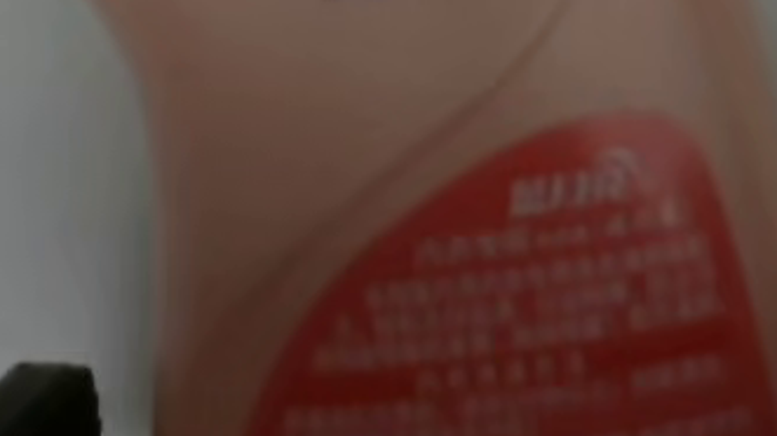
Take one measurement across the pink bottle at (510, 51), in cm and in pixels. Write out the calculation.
True span: about 4.4 cm
Edge pixels: (147, 99), (753, 20)
Span in the image = sqrt((753 - 147)^2 + (99 - 20)^2) = 611 px
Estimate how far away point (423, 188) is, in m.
0.094
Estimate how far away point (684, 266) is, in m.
0.096
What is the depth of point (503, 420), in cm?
9.7
